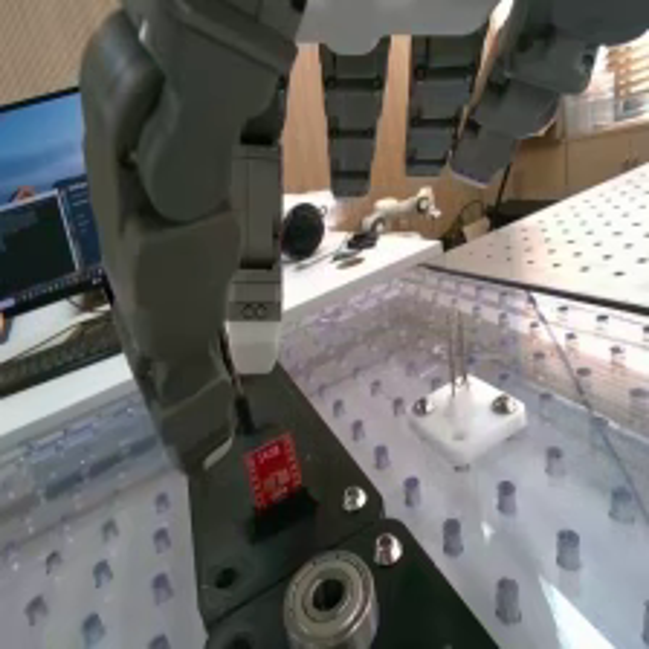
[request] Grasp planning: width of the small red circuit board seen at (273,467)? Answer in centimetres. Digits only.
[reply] 2.0
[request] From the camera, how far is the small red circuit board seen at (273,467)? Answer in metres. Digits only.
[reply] 0.153
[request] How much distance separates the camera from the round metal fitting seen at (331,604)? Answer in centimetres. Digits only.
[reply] 10.6
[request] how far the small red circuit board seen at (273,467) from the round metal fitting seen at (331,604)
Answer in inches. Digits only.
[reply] 2.1
